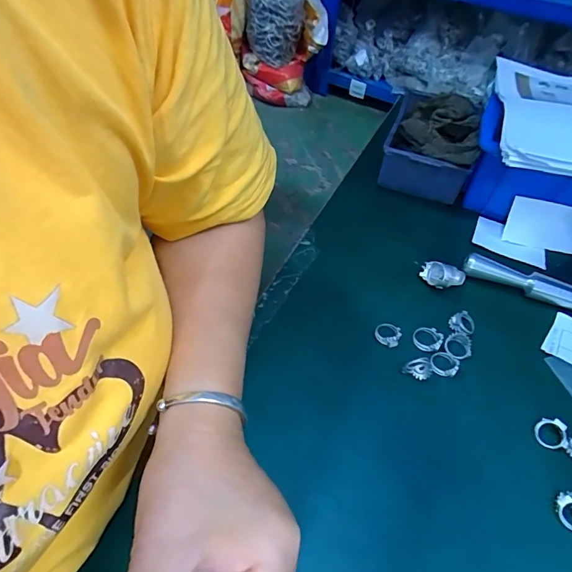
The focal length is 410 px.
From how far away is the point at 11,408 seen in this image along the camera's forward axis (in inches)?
6.41

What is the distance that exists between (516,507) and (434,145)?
13.80 inches

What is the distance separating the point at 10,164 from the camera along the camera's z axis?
12.9cm

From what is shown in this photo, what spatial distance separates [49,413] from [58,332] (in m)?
0.040

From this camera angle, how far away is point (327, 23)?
2084 millimetres

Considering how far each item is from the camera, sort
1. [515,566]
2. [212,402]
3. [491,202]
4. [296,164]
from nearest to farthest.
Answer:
[212,402] < [515,566] < [491,202] < [296,164]

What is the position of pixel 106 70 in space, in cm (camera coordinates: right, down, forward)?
(-6.5, -7.8, 14.7)

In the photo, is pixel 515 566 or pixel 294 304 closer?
pixel 515 566

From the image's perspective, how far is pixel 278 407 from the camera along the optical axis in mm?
305

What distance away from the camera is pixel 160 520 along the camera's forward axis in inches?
6.56

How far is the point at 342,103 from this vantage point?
2.098 metres

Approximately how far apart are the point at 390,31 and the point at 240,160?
2296mm

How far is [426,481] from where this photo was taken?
28.2 centimetres

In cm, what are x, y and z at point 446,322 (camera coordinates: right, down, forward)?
(14.0, 3.2, 35.5)

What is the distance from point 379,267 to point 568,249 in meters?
0.197

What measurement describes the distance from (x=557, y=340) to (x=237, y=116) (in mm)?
323

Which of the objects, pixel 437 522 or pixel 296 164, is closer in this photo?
pixel 437 522

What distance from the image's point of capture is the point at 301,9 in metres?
1.985

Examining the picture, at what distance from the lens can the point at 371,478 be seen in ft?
0.915

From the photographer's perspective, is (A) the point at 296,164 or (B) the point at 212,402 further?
(A) the point at 296,164

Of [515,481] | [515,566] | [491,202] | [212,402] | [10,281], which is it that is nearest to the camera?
[10,281]

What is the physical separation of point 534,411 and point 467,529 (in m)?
0.105

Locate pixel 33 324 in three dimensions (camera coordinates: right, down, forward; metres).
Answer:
(-0.091, 0.014, 0.146)
